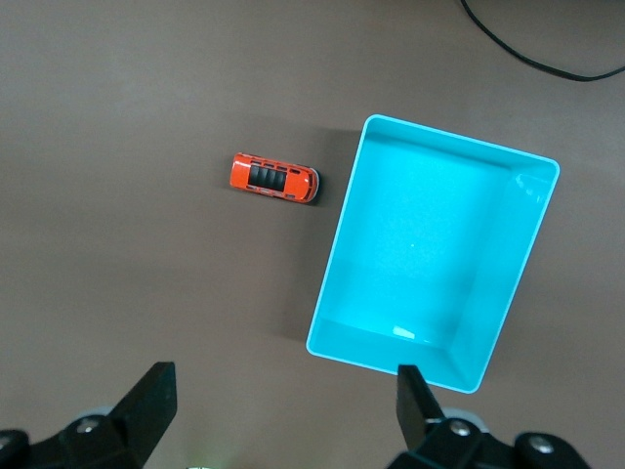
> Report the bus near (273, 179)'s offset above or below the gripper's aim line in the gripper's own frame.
0.095m up
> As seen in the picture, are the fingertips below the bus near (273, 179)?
yes
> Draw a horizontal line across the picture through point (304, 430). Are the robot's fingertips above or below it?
above
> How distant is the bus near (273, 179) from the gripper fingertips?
0.378m
